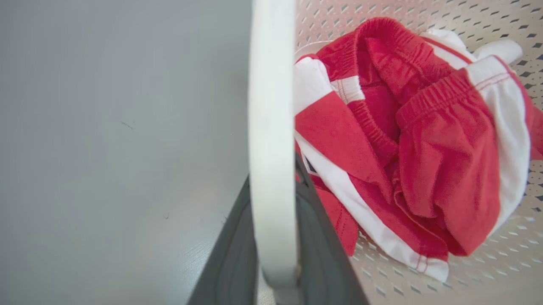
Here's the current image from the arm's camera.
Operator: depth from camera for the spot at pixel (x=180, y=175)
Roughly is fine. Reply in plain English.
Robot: Relative to the camera, the spot at pixel (x=180, y=175) sits at a depth of 29 centimeters.
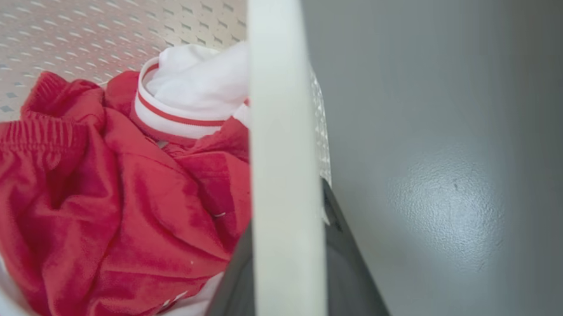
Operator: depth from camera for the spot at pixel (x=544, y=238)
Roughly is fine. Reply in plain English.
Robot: Relative to the camera, the spot at pixel (x=544, y=238) sits at a depth of 23 centimeters.
